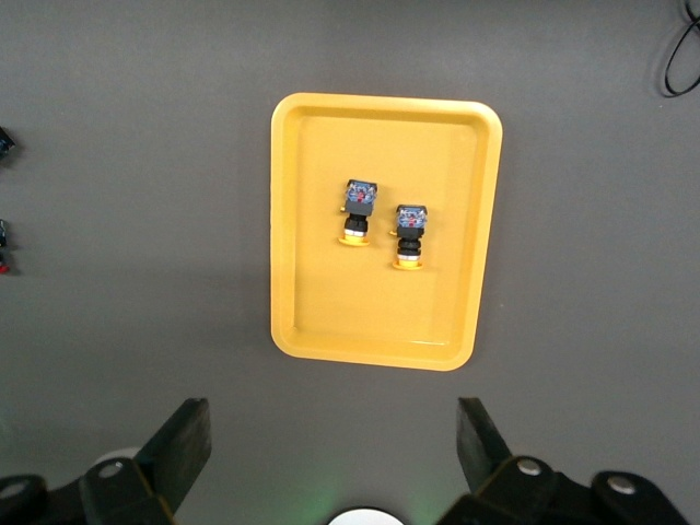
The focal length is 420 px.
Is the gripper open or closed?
The gripper is open.
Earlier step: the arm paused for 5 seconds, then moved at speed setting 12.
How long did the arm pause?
The arm paused for 5 seconds.
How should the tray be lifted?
Keep it level, gripping the rim
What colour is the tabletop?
Dark grey
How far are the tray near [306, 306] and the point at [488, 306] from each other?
9.5 inches
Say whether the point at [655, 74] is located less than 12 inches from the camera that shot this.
nope
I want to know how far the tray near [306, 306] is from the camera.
22.8 inches
